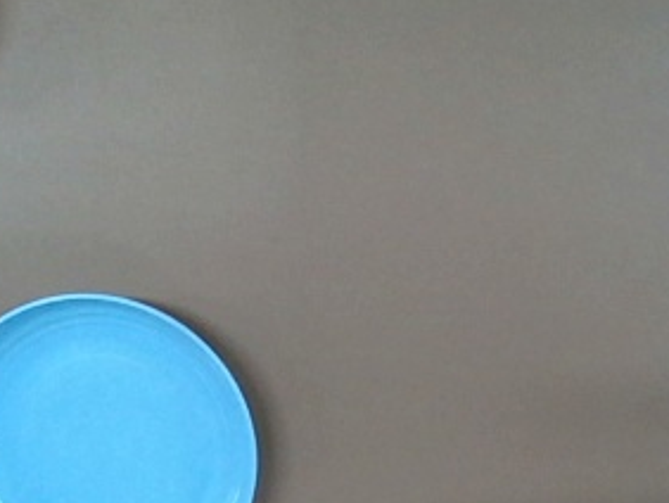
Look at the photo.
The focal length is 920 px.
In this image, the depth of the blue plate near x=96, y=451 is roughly 567 millimeters.
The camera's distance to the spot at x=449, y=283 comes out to 552 millimeters.
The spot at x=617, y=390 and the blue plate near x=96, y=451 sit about 325 millimeters from each other.
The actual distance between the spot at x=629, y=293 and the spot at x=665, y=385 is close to 61 millimeters.
